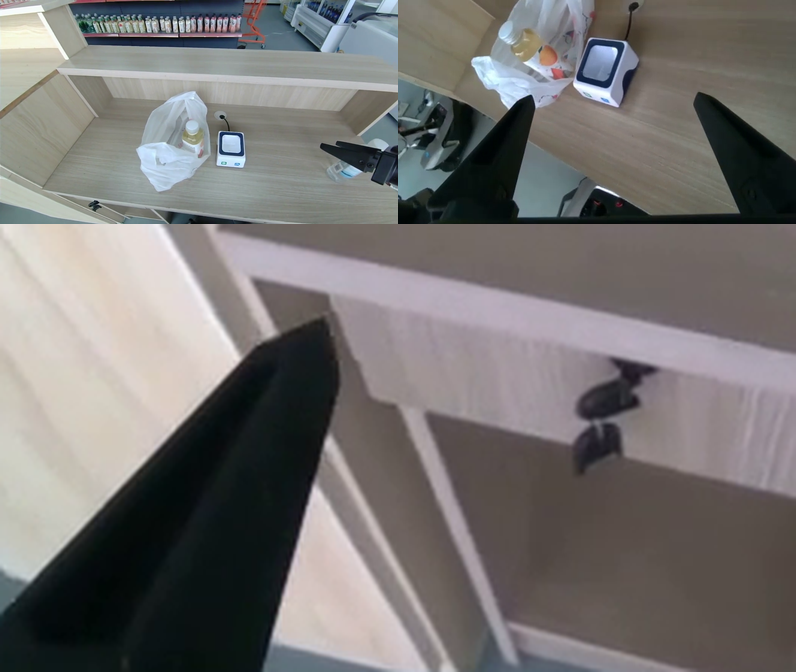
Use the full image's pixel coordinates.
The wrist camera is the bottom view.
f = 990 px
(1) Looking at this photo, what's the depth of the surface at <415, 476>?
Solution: Looks like 0.680 m.
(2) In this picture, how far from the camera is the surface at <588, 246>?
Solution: The surface at <588, 246> sits about 0.378 m away.
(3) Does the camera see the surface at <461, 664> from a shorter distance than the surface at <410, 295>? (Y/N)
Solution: N
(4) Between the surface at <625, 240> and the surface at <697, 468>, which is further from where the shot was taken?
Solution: Probably the surface at <697, 468>.
